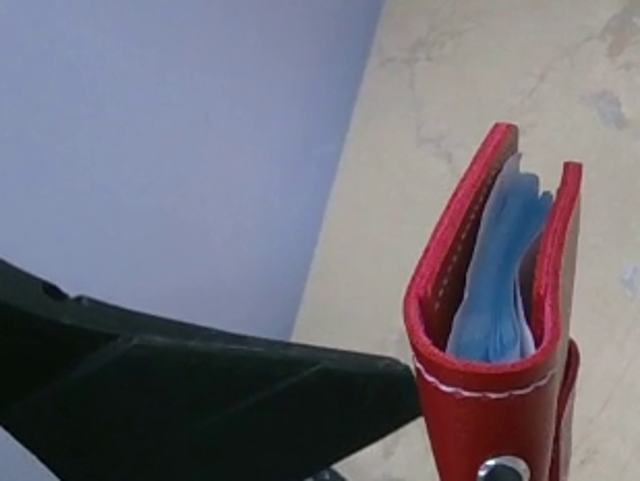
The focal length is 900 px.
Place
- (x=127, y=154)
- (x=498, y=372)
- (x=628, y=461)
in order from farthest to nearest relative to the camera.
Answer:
1. (x=127, y=154)
2. (x=628, y=461)
3. (x=498, y=372)

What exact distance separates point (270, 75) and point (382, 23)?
92 mm

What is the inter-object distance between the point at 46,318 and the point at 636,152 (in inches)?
12.20

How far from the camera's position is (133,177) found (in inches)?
26.64

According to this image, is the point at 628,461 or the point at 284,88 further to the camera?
the point at 284,88

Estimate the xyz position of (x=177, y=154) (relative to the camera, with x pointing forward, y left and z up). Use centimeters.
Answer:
(68.5, 9.6, 5.9)

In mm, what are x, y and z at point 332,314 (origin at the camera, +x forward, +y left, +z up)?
(666, -11, -54)

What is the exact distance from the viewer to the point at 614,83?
44.6cm

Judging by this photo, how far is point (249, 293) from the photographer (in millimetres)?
718

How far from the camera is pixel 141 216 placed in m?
0.683

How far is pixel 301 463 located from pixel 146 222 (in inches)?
19.21

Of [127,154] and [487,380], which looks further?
[127,154]

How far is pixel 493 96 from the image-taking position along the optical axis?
54.3cm

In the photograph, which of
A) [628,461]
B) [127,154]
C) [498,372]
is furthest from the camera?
[127,154]

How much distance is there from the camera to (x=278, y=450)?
0.694ft

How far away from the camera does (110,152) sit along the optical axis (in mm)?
669

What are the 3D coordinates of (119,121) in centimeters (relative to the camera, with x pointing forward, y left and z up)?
(66.9, 13.2, 8.0)

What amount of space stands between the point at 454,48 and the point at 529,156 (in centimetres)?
13.0

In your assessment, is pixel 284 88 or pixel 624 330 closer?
pixel 624 330

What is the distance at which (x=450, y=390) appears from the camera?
0.322ft

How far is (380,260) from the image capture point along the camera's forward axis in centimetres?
62.0

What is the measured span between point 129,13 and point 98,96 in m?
0.060

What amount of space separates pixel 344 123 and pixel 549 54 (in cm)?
24.7
